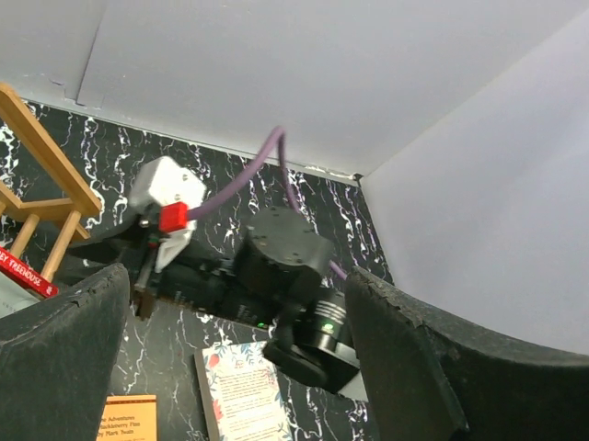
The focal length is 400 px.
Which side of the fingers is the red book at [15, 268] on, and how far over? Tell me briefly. Around 0.223 metres to the left.
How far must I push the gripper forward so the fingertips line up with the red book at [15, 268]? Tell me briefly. 0.135 metres from the fingertips.
